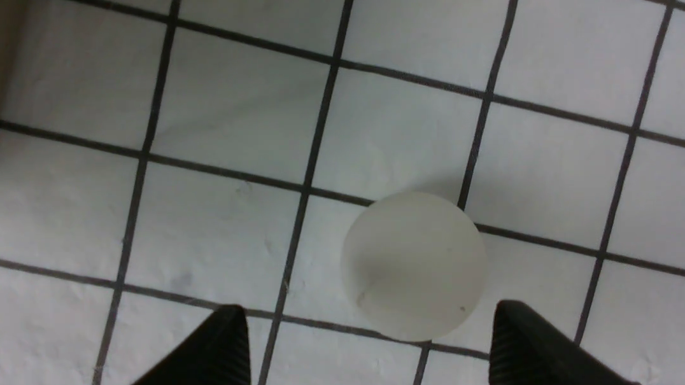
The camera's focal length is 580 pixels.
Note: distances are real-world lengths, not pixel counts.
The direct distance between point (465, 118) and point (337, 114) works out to 39 millimetres.
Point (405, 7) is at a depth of 171 millimetres.
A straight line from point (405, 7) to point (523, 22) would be 36 millimetres long.
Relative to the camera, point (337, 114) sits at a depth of 173 millimetres.
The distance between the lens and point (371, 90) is 173 millimetres.
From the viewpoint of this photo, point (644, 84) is 179 millimetres away.
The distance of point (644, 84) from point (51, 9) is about 177 millimetres.
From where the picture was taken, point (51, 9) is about 164 millimetres away.
